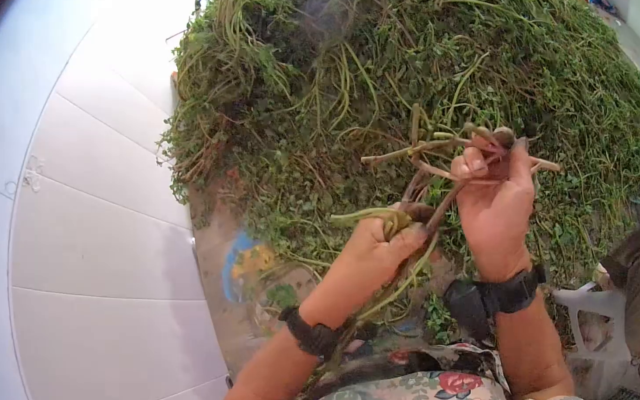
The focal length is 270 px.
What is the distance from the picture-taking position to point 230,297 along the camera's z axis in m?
0.45

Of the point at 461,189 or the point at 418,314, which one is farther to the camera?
the point at 418,314

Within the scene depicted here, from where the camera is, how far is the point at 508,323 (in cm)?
20.1

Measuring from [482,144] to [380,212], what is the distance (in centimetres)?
12.3

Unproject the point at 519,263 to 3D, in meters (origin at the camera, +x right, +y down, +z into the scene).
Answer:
(0.179, 0.053, 0.192)

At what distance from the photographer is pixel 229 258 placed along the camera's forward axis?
0.48m

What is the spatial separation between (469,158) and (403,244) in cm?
10.2

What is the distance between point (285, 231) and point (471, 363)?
1.150ft

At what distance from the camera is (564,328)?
73.4cm

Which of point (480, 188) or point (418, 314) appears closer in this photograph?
point (480, 188)

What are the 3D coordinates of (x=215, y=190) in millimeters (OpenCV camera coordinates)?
(-217, -23, 535)

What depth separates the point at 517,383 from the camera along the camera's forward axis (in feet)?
0.60

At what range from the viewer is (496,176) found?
226 mm

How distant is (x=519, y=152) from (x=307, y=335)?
0.878 ft

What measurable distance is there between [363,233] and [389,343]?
22.0 cm

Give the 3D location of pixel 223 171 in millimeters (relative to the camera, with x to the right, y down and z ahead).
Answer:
(-203, -62, 541)

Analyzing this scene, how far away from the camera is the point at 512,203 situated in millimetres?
190

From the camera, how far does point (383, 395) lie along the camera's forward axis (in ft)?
0.74

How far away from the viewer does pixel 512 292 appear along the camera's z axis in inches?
7.77

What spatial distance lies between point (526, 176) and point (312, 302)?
0.23 m
